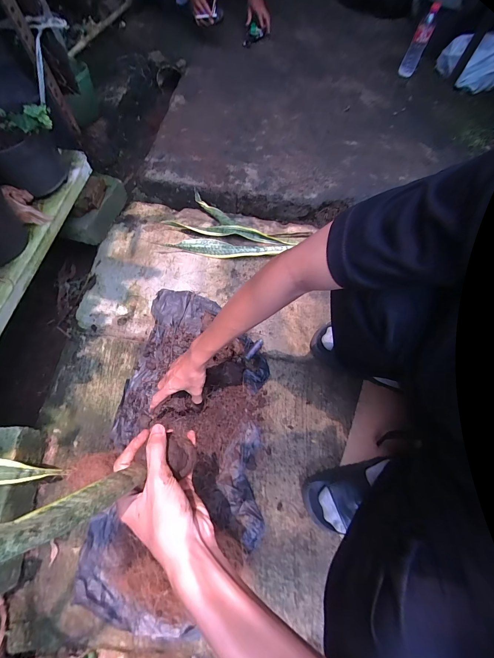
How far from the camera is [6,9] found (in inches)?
19.26

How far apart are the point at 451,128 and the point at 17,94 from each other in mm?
1607

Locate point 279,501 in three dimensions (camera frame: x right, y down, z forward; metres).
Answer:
(0.068, 0.356, 0.602)

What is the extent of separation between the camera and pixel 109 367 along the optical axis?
681 mm

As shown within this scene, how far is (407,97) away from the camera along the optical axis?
44.77 inches

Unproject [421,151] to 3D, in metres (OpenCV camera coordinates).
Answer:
(0.671, -0.685, 1.042)

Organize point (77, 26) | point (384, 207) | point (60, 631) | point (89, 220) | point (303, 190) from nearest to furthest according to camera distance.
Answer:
point (384, 207)
point (60, 631)
point (89, 220)
point (303, 190)
point (77, 26)

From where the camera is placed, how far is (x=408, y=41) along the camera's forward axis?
3.699 ft

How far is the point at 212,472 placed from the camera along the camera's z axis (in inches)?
23.36

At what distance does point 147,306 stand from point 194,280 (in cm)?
14.2

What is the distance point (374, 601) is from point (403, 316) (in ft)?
0.832

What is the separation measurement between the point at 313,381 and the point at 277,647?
50.1 centimetres

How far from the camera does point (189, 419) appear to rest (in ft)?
2.039

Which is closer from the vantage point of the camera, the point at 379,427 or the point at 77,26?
the point at 379,427

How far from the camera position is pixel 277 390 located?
26.65 inches

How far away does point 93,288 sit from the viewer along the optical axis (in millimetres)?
769

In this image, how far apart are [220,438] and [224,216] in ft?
2.062

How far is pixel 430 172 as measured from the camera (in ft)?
3.333

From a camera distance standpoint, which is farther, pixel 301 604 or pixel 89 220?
pixel 89 220

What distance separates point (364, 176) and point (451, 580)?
109.0cm

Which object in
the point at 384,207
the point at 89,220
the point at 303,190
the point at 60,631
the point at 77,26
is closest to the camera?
the point at 384,207

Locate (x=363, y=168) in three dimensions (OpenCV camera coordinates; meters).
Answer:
(0.429, -0.589, 0.998)
